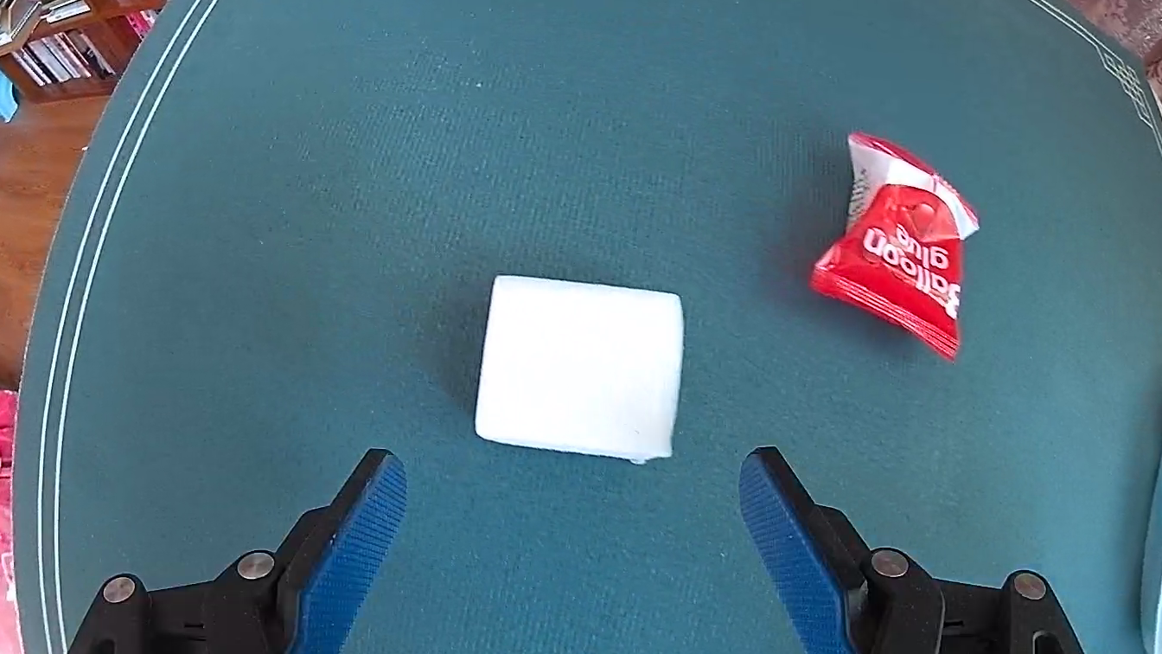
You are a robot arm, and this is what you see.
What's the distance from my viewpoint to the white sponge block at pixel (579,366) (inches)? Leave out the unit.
5.3
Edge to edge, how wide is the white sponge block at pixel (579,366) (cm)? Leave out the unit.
5.2
